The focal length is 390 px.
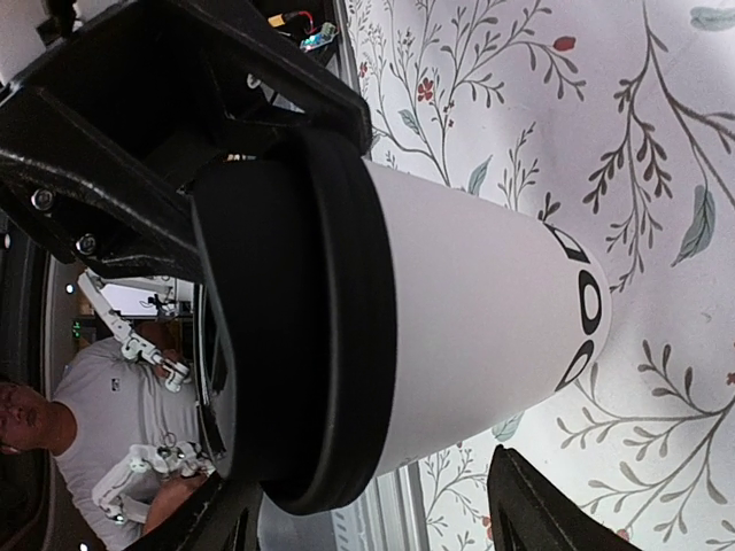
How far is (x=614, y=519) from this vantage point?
0.342 ft

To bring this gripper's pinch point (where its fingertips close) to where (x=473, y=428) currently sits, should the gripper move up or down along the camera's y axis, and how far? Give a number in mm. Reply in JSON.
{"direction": "up", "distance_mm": 22}

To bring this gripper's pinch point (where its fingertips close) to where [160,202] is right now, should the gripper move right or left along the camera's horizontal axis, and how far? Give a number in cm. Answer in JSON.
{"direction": "left", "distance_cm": 3.9}

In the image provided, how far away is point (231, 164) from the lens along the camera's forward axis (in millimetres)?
64

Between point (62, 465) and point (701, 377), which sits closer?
point (701, 377)

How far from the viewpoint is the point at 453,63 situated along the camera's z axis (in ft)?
0.627

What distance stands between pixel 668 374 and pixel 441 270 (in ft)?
0.322

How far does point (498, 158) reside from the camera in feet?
0.544

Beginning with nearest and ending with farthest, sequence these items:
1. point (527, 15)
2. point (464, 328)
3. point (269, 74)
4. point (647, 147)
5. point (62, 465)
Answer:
1. point (464, 328)
2. point (269, 74)
3. point (647, 147)
4. point (527, 15)
5. point (62, 465)

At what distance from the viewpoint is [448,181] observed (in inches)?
7.73

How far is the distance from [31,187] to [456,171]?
7.02 inches

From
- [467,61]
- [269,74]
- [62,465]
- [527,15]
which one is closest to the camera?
[269,74]

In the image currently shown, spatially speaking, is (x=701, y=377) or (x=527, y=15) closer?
(x=701, y=377)

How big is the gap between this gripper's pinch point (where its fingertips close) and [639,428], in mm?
91

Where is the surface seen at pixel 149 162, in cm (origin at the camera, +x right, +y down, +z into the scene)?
(-7.2, -3.6, 11.1)

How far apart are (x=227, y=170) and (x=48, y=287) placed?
171.21 inches

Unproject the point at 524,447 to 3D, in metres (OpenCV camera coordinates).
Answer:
(0.066, 0.074, 0.147)

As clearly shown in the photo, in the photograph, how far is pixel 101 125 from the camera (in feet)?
0.301

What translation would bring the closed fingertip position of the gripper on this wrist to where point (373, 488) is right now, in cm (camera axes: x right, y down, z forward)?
(0.2, 10.0, 15.5)

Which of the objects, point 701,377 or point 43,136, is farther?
point 701,377

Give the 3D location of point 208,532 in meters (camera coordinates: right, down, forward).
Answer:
(-0.031, 0.050, 0.060)

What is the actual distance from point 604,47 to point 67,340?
14.586 ft

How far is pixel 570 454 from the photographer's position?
0.127 metres

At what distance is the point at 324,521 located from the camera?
31.8 cm

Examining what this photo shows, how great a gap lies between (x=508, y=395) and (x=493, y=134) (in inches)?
5.24

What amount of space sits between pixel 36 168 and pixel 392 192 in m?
0.077

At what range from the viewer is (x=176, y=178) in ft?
0.408
